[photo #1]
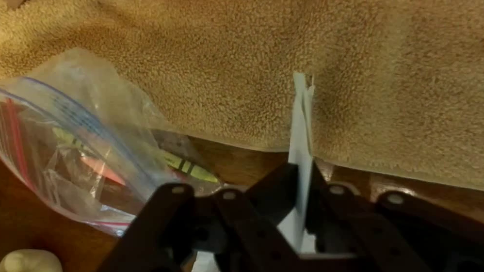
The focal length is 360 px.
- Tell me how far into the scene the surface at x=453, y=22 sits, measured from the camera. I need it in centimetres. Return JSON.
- {"result_cm": 20.9}
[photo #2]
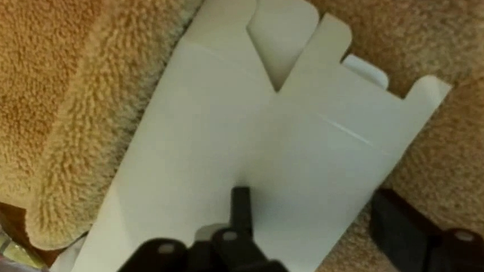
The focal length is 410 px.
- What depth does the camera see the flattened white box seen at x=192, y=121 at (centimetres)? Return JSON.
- {"result_cm": 14.6}
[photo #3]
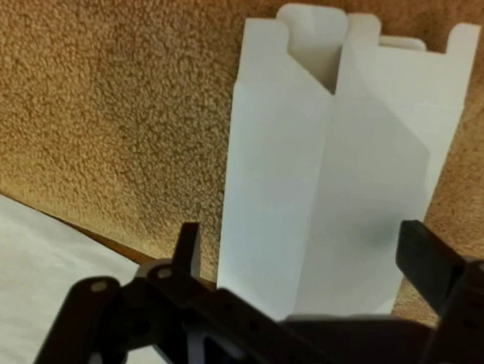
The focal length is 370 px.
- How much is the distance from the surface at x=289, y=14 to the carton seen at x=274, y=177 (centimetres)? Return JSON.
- {"result_cm": 6.6}
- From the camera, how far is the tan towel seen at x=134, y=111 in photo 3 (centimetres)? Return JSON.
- {"result_cm": 15.8}
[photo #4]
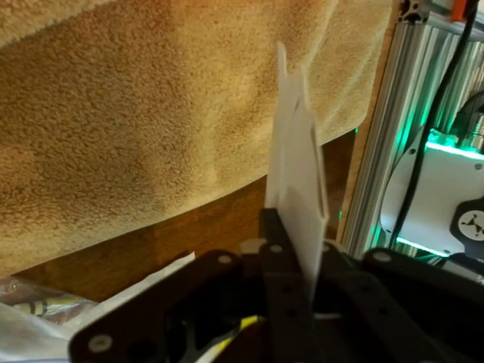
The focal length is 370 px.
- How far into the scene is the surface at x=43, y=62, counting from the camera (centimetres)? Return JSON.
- {"result_cm": 16.4}
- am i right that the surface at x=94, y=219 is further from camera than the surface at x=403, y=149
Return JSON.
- {"result": false}
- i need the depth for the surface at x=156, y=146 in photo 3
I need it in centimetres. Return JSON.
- {"result_cm": 16.5}
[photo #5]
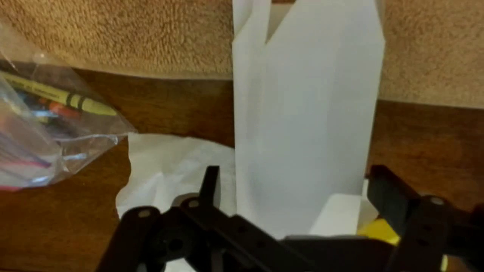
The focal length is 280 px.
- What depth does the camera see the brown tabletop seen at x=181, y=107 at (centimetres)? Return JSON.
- {"result_cm": 17.8}
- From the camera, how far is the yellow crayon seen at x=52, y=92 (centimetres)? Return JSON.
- {"result_cm": 16.8}
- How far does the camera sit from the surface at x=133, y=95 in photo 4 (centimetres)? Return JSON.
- {"result_cm": 20.1}
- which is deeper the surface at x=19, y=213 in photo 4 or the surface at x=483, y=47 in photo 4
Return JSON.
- {"result": "surface at x=483, y=47 in photo 4"}
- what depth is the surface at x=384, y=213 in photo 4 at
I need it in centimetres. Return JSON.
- {"result_cm": 55.7}
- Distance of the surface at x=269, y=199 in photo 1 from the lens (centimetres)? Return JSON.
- {"result_cm": 12.8}
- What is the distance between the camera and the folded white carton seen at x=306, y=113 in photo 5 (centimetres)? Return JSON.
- {"result_cm": 15.1}
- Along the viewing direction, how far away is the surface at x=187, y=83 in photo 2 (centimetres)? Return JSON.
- {"result_cm": 14.2}
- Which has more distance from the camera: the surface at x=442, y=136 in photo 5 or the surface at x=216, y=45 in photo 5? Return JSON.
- {"result": "surface at x=442, y=136 in photo 5"}
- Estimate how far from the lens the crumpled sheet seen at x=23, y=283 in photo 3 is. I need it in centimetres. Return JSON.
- {"result_cm": 18.9}
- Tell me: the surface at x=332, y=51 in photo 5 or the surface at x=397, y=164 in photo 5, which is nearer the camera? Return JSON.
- {"result": "surface at x=332, y=51 in photo 5"}
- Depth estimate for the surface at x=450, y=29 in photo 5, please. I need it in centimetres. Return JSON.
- {"result_cm": 16.1}
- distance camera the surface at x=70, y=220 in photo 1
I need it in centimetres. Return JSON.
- {"result_cm": 26.3}
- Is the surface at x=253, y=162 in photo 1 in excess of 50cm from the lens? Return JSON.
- {"result": false}
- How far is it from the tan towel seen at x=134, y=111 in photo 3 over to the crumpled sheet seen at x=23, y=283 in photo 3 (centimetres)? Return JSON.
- {"result_cm": 11.1}
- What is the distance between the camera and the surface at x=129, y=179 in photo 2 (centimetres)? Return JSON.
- {"result_cm": 15.6}
